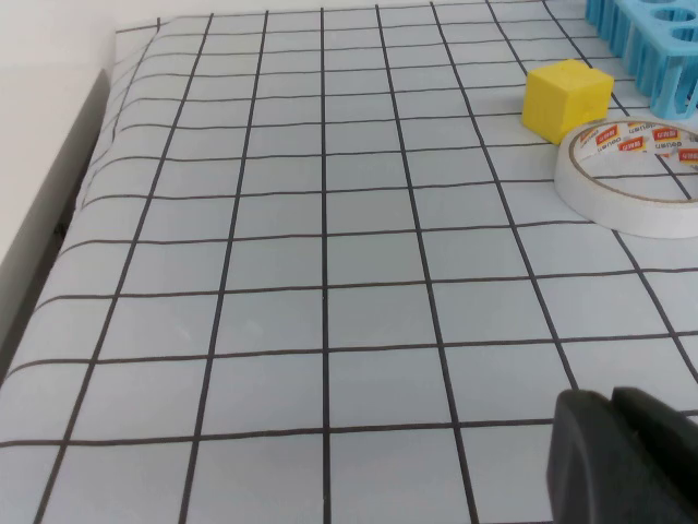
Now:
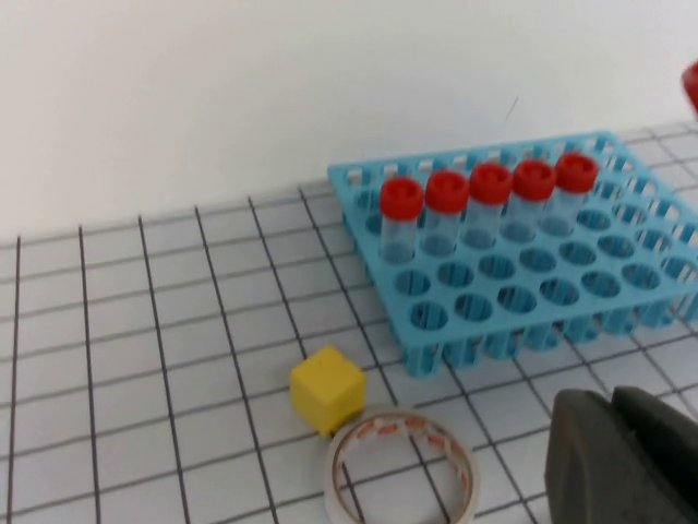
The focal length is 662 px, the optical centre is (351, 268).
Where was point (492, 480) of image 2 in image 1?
out of view
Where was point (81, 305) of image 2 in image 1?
[318, 50]
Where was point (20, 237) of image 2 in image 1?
[268, 10]
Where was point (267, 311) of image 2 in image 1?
[499, 65]
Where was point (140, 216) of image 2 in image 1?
[377, 4]
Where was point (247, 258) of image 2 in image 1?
[480, 33]
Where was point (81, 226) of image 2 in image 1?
[322, 7]
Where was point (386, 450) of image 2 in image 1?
[627, 161]
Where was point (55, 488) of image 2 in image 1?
[286, 148]
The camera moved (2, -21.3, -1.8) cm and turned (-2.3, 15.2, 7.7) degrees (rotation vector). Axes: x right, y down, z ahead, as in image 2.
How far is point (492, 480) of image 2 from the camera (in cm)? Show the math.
Same point in image 1: out of view, so can't triangulate
Depth: about 42.2 cm
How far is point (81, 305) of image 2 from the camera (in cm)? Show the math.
Same point in image 1: (318, 50)
Lens distortion: small
With the camera's turn undone = (318, 50) rotated by (2.3, -15.2, -7.7) degrees = (100, 26)
Parallax in y = 26 - 305 = -279 px
Pixels from centre = 26 - 268 = -242 px
Depth = (focal length * move down - pixels from centre * move ahead) / parallax = (662 * (-21.3) - (-242) * (-1.8)) / (-279) = (-14100.6 - 435.6) / (-279) = -14536.2 / (-279) = 52.1 cm
